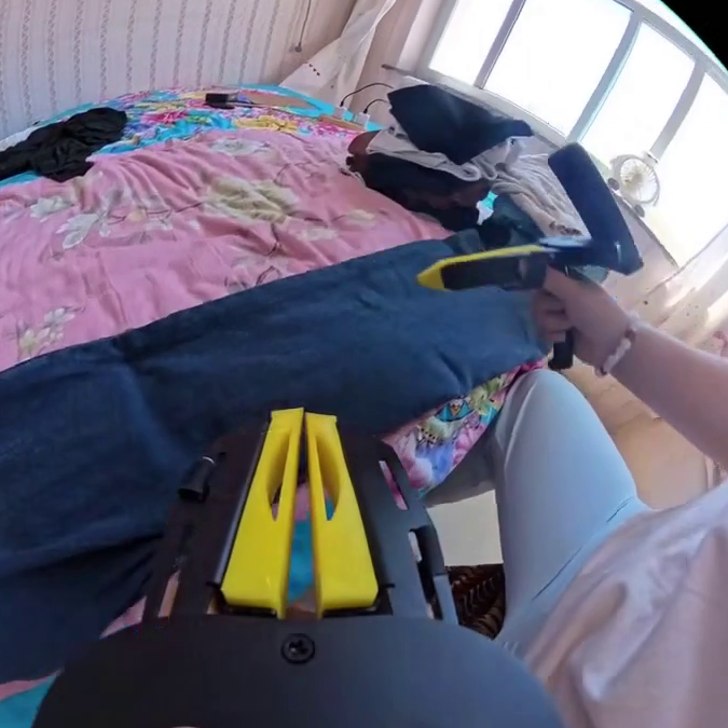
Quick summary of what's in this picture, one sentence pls A person in light trousers sits by a bed with a pink floral cover, holding a black and yellow gripper over dark blue trousers laid out flat, with a pile of clothes and bright windows behind.
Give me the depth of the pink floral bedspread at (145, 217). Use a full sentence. In this image, the depth of the pink floral bedspread at (145, 217) is roughly 37.5 cm.
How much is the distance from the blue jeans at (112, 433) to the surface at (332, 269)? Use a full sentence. A straight line from the blue jeans at (112, 433) to the surface at (332, 269) would be 32.4 cm long.
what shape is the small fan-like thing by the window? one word Round
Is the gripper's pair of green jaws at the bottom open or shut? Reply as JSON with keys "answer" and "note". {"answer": null, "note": "The jaws at the bottom are yellow, not green; there is a narrow gap between them."}
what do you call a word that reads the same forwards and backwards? A palindrome
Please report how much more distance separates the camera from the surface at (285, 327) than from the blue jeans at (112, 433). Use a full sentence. From the viewpoint, the surface at (285, 327) is farther than the blue jeans at (112, 433) by approximately 13.0 cm.
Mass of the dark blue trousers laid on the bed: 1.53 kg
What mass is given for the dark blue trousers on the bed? The dark blue trousers are listed at 1.53 kg.
